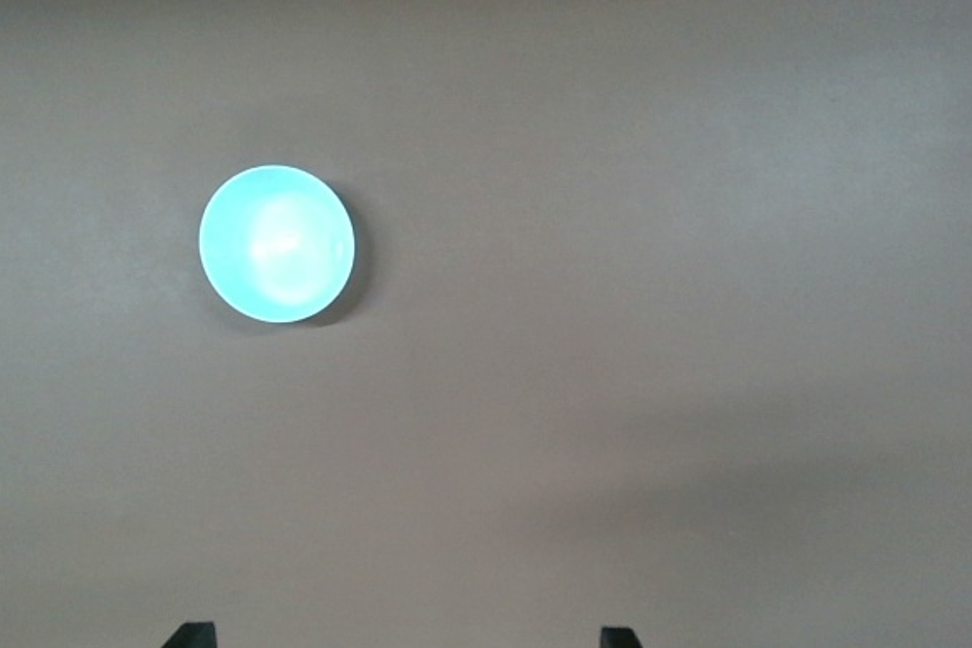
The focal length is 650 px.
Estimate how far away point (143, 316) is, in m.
0.556
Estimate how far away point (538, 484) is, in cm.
59.1
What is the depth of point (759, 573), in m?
0.612
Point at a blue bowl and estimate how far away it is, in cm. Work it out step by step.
Position in the image: (276, 227)
Edges: (198, 244), (353, 244)
Apparent size = 353 - 198 = 155 px
Actual size ≈ 12.0 cm
Depth = focal length · actual size / apparent size = 650 · 12.0 / 155 = 50.3 cm
